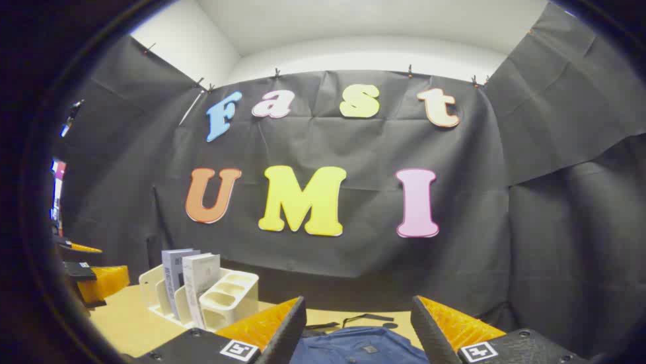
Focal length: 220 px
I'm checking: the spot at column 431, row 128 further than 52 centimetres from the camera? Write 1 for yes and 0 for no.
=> 1
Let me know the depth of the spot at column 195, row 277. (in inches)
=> 17.0 inches
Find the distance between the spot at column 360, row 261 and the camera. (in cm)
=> 70.2 centimetres
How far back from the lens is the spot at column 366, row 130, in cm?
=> 93.1 centimetres
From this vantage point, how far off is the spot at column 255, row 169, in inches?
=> 38.0 inches
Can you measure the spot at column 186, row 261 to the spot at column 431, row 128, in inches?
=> 41.1 inches
